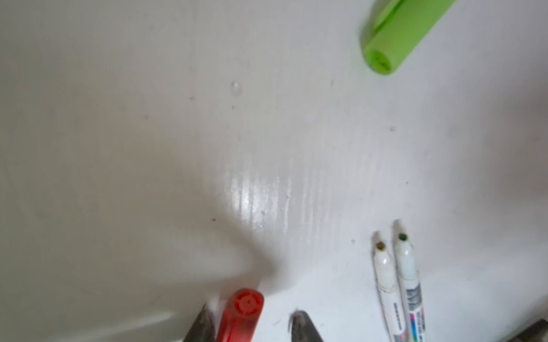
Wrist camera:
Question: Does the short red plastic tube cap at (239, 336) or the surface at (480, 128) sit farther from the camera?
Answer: the surface at (480, 128)

